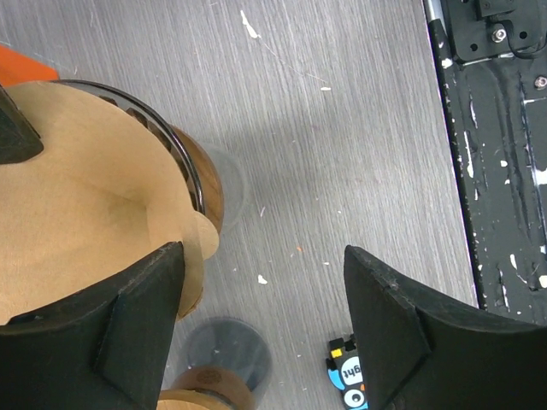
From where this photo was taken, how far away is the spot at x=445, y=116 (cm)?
The distance from the camera to the spot at x=445, y=116 is 33.1 centimeters.

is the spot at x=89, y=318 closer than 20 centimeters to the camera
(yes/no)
Yes

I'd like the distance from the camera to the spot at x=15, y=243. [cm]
From where the picture was taken, the spot at x=15, y=243 is about 15.5 centimeters away.

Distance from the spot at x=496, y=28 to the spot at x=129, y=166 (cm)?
The distance of the spot at x=129, y=166 from the spot at x=496, y=28 is about 32.1 centimeters.

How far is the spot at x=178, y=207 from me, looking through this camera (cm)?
The distance between the lens and the spot at x=178, y=207 is 15.0 centimeters.

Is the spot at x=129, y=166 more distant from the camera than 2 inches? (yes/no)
Yes

